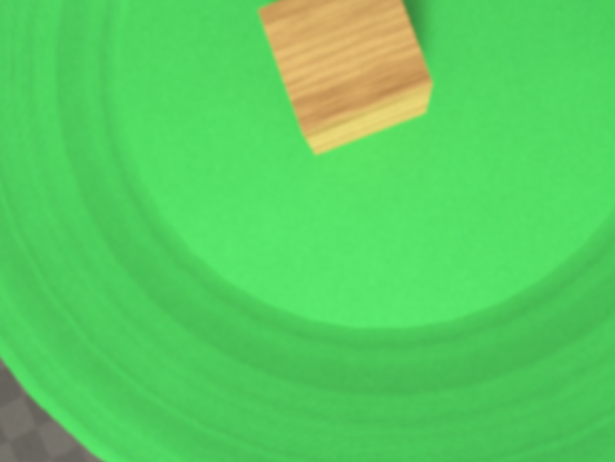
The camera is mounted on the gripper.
[request] Measure the block seen at <347, 55> to the plate seen at <416, 259>, straight line.
(A) 2.4 inches
(B) 1.3 inches
[reply] A
[request] Who is nearer to the camera, the plate seen at <416, 259> or the block seen at <347, 55>?
(A) the block
(B) the plate
[reply] A
[request] Distance of the surface at <366, 460> from the lens?
(A) 3.3 inches
(B) 4.9 inches
(C) 7.3 inches
(D) 2.2 inches
[reply] C
[request] Camera-to-surface at <227, 158> range?
(A) 20.1 inches
(B) 5.1 inches
(C) 12.8 inches
(D) 8.1 inches
[reply] D
[request] From where this photo was taken, how far away is the surface at <87, 57>?
(A) 8.2 inches
(B) 16.3 inches
[reply] A
